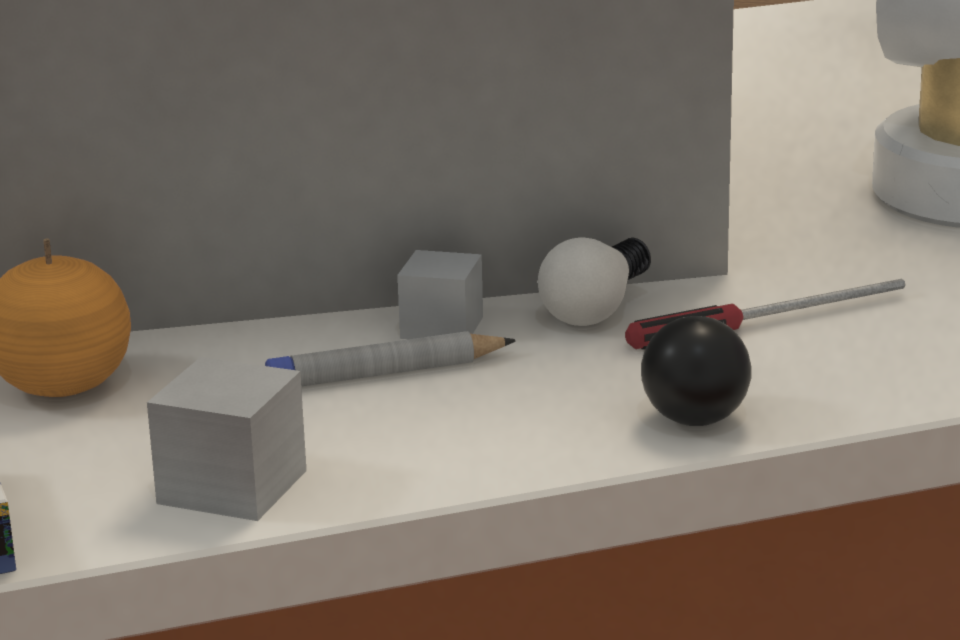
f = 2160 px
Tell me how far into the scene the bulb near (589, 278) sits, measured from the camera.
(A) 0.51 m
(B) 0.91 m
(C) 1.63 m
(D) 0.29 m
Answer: B
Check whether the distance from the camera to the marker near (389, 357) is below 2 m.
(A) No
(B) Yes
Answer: B
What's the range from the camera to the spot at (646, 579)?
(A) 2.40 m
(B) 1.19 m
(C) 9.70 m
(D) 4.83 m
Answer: A
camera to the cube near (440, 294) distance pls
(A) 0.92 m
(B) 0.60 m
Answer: A
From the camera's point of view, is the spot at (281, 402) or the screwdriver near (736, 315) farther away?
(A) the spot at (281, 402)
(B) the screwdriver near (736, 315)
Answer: B
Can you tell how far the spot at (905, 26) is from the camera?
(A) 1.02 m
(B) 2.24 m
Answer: A
